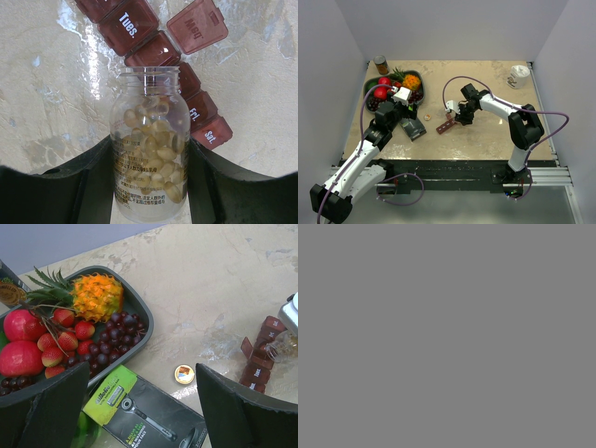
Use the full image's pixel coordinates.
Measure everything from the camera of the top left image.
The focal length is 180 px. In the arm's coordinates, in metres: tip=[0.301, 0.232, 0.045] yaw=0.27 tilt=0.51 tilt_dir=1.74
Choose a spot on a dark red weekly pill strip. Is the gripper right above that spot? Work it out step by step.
Dark red weekly pill strip: at (128, 23)
Where the gripper would land: (151, 137)
Offset right in the picture ≈ -0.015 m
Offset up in the picture ≈ 0.084 m
Picture right, in the arm's axes = (cos(yaw), sin(yaw)) = (cos(0.27), sin(0.27)) = (0.964, 0.267)
Picture up, in the arm's axes = (-sin(yaw), cos(yaw)) = (-0.267, 0.964)
Move = offset right × picture right + offset up × picture up = -0.015 × (0.964, 0.267) + 0.084 × (-0.267, 0.964) = (-0.037, 0.077) m
New position = tip + move = (0.301, 0.232) + (-0.037, 0.077) = (0.264, 0.309) m
Length of the move = √((-0.037)² + 0.077²) = 0.085 m
Lined up (within 0.02 m)? 0.085 ≥ 0.02, so no
